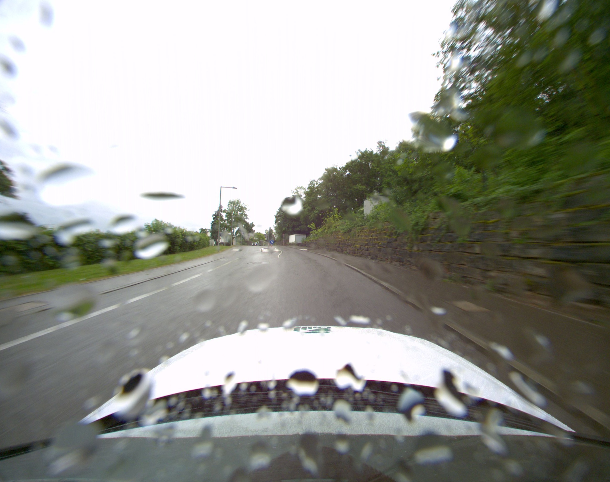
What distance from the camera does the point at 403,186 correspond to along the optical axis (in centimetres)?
1371

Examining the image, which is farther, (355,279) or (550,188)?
(355,279)

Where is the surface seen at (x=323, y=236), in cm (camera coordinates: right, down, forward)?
(224, -43, 3552)

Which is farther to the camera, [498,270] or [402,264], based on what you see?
[402,264]

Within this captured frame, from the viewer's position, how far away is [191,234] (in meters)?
33.3

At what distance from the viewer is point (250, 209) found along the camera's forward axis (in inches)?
2903

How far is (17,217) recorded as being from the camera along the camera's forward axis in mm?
10519

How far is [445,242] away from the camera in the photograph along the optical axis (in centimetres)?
853

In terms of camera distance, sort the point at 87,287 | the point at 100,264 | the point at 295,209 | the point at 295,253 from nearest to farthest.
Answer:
the point at 87,287 < the point at 100,264 < the point at 295,253 < the point at 295,209

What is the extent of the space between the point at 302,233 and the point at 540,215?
6269 centimetres

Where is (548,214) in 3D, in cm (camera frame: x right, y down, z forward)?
(528, -55, 504)

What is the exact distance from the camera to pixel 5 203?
7.12 meters

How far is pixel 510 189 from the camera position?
6735mm

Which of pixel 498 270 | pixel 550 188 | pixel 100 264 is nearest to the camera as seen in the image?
pixel 550 188

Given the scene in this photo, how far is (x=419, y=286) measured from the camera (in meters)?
7.03

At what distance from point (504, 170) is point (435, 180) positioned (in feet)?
13.0

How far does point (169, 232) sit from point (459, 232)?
2616cm

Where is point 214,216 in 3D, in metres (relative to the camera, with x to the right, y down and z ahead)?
(-30.23, -7.35, 73.16)

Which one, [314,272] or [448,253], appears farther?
[314,272]

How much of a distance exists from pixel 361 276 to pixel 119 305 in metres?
8.06

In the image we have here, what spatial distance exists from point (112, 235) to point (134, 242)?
2.34 meters

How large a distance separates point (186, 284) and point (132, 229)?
49.9ft

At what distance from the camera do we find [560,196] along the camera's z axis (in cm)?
495
